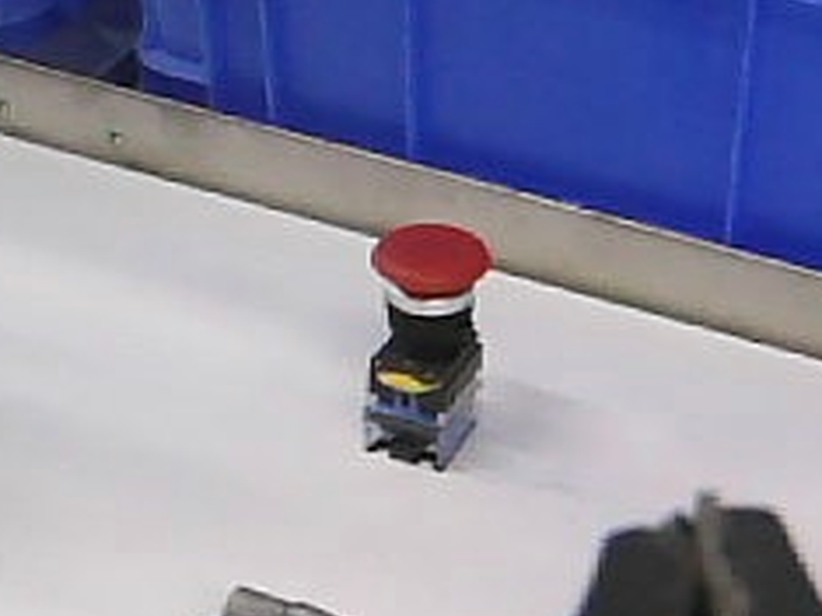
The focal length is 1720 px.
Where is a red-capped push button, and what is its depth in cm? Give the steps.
Pixel: (431, 260)
Opposite edges: (372, 262), (491, 262)
Size in pixels = 491 − 372 = 119 px
Real size ≈ 3.8 cm
Distance from the camera = focal length × real size / size in pixels = 1720 × 3.8 / 119 = 54.9 cm
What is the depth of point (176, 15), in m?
0.711
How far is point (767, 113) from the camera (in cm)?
63.8
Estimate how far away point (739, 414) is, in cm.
63.1
